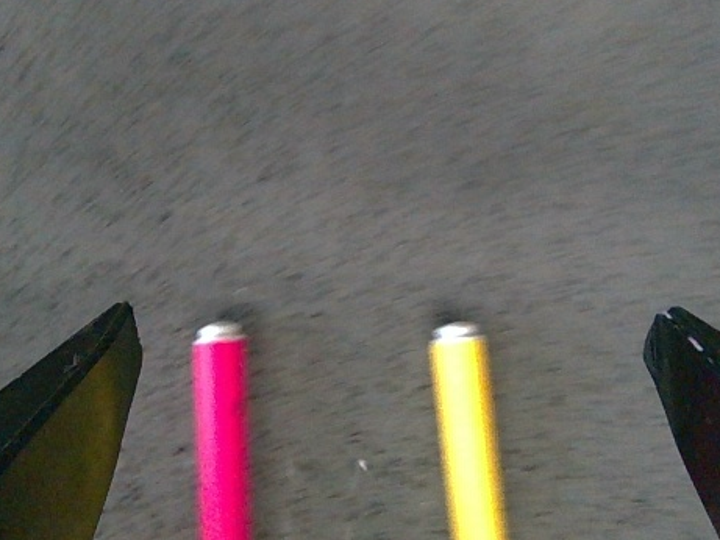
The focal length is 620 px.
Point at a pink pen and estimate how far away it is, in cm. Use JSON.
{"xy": [222, 342], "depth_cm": 18.7}
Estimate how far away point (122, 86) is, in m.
0.205
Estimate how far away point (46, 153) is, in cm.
20.0
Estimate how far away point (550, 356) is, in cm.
19.3
